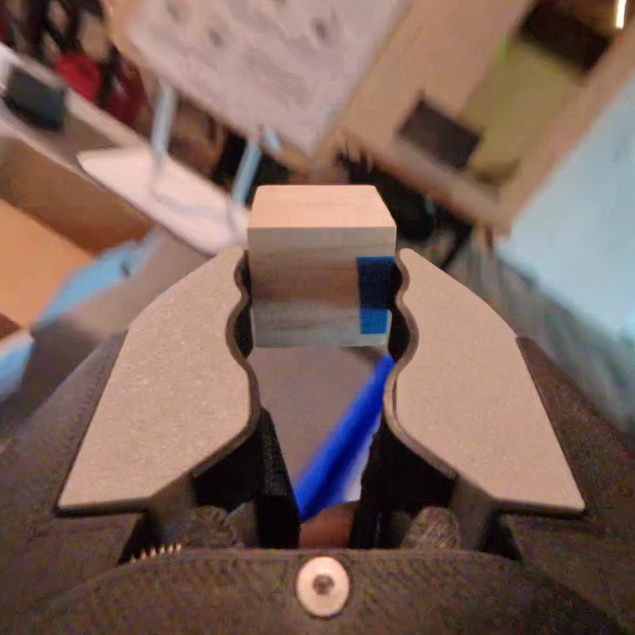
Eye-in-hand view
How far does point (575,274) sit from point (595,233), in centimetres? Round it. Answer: 45 centimetres
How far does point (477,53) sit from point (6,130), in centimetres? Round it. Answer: 517 centimetres
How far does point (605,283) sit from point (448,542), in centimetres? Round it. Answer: 515 centimetres
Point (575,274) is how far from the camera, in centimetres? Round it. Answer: 440 centimetres
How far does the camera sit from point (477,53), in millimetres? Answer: 4479 millimetres
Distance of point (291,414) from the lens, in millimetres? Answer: 421 millimetres
